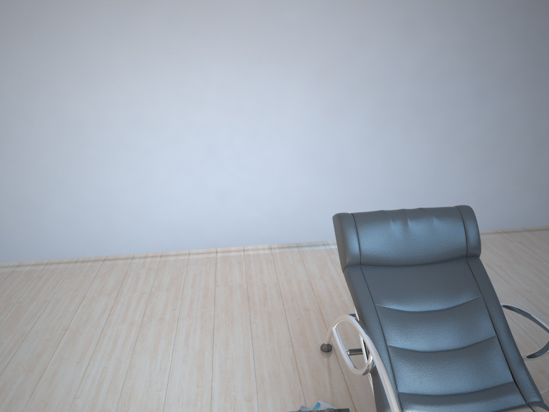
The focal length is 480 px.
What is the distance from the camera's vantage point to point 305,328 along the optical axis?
3.17 meters

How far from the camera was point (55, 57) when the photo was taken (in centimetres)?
367

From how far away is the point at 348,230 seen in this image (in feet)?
7.92

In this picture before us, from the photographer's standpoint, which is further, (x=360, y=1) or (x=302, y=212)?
(x=302, y=212)

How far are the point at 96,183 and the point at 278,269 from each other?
1.70 m

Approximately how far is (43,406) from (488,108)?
13.1 feet

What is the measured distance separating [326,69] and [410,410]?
2761 mm

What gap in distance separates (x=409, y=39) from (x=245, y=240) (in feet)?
7.24

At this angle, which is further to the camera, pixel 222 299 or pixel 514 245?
pixel 514 245

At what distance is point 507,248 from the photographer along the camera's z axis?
4.24 metres

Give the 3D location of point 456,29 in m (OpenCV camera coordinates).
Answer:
(1.49, -1.44, 3.90)

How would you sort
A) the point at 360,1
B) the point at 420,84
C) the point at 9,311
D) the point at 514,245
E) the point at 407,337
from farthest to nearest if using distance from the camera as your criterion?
the point at 514,245, the point at 420,84, the point at 360,1, the point at 9,311, the point at 407,337

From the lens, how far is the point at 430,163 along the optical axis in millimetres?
4264

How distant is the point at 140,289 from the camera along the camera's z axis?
3736 mm

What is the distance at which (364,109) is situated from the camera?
404 centimetres

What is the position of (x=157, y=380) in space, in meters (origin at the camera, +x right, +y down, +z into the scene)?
(-0.67, 1.00, 2.73)

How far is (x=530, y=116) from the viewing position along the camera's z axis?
4208mm

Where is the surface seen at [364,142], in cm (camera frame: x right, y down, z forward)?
(78, -55, 414)

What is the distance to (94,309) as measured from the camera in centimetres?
348

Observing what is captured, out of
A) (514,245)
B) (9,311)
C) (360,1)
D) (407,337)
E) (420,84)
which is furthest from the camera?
(514,245)

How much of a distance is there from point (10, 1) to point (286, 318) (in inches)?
121

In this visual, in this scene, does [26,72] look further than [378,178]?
No

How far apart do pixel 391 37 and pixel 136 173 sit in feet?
7.85
